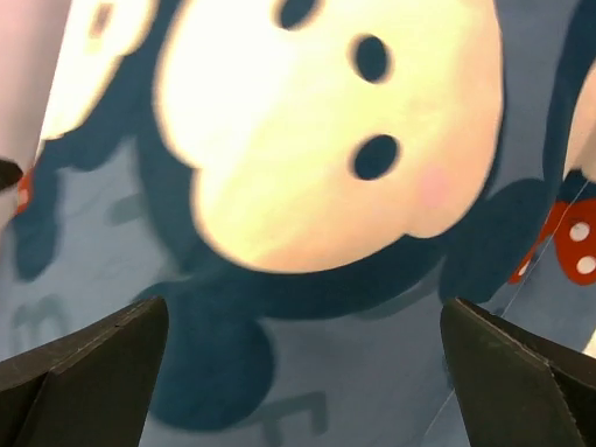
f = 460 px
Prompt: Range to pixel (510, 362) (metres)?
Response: 0.096 metres

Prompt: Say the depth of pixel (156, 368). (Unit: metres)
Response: 0.139 metres

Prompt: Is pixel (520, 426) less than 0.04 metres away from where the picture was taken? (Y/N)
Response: N

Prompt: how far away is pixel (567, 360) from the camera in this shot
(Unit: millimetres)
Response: 87 millimetres

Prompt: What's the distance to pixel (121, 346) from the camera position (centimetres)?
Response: 11.4 centimetres

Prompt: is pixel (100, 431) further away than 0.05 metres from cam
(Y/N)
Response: Y

